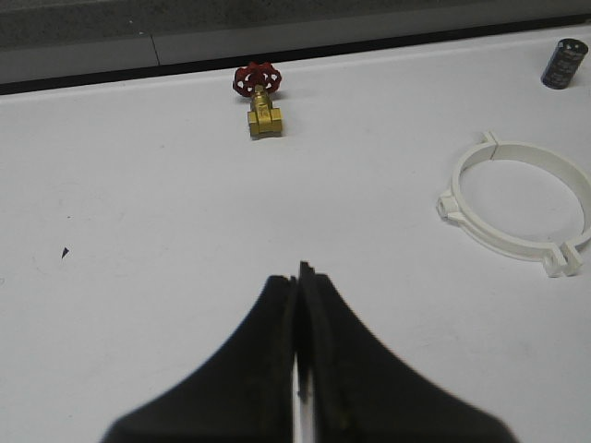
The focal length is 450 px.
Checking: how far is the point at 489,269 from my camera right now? About 37.0 centimeters.
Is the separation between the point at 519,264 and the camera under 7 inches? No.
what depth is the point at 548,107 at About 48.7 centimeters.
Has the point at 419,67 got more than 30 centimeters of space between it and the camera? Yes.
